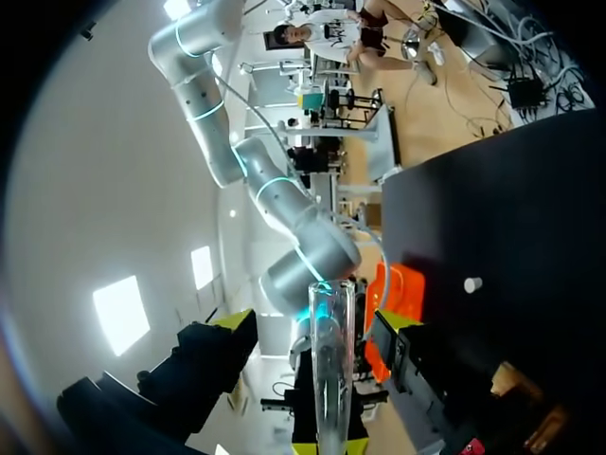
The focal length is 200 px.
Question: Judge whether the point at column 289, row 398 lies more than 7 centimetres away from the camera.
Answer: yes

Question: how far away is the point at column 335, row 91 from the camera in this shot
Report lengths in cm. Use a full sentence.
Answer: The range from the camera to the point at column 335, row 91 is 217.5 centimetres.

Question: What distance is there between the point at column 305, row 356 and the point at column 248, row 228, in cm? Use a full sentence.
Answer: The estimated distance from the point at column 248, row 228 to the point at column 305, row 356 is 504.6 centimetres.

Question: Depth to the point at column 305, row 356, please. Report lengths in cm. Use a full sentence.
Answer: The estimated depth of the point at column 305, row 356 from the camera is 23.4 centimetres.

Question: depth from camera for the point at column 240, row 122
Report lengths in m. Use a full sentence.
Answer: The point at column 240, row 122 has a depth from the camera of 4.431 metres.

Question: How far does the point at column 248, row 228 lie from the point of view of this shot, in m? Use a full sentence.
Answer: The point at column 248, row 228 is at a depth of 4.987 metres.

